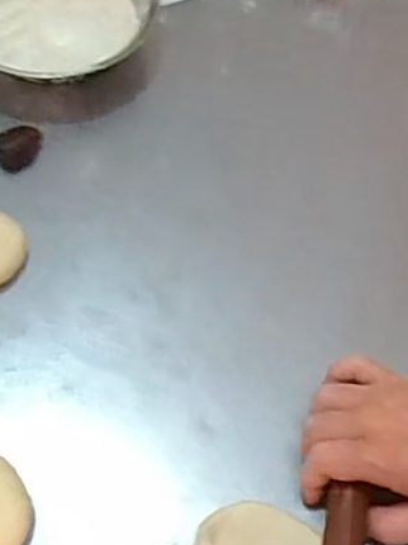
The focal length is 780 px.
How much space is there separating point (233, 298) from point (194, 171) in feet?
0.392

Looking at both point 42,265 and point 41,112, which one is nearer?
point 42,265

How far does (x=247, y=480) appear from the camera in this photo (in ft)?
1.812

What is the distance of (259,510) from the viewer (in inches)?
20.95

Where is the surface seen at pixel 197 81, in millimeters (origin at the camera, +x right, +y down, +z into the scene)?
(-6, -173, 700)

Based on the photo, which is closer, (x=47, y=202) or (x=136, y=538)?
(x=136, y=538)

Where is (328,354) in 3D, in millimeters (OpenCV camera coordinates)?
(96, 62, 626)

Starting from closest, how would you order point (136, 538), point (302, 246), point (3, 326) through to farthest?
point (136, 538) → point (3, 326) → point (302, 246)

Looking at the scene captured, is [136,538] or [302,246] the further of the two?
[302,246]

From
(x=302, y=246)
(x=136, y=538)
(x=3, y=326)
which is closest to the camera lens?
(x=136, y=538)

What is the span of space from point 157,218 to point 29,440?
198mm

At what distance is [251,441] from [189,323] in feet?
0.315

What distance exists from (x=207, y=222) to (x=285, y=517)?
0.235 m

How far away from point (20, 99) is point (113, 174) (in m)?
0.118

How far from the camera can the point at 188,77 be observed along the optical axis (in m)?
0.697

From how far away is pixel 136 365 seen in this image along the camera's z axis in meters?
0.570

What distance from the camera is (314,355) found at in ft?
2.038

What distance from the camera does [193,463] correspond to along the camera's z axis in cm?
55.0

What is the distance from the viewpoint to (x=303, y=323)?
63.3cm

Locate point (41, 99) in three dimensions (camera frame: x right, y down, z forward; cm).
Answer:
(-14.5, -15.4, 68.0)

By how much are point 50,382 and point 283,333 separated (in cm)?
18.4

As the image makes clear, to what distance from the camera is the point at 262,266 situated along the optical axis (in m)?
0.648

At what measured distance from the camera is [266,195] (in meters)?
0.688
